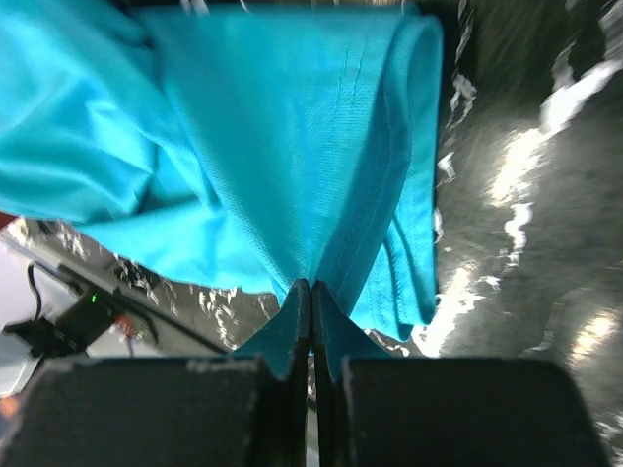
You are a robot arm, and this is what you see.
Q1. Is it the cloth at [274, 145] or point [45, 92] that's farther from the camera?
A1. point [45, 92]

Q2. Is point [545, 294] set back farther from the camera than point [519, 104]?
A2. yep

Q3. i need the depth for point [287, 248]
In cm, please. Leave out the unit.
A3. 18.5

